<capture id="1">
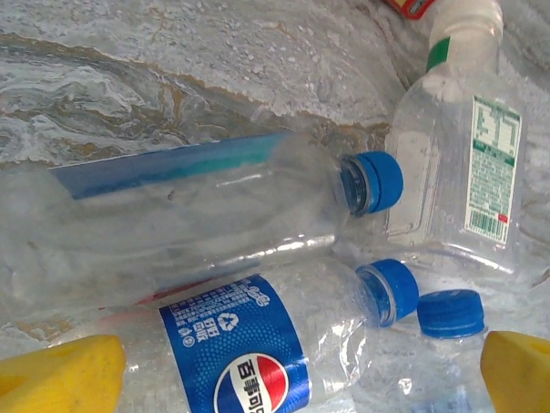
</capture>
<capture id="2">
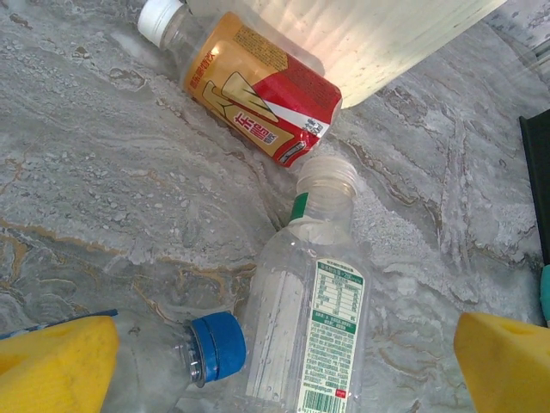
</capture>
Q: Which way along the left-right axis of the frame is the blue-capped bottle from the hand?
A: Left
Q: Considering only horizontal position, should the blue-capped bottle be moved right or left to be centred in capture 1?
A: Right
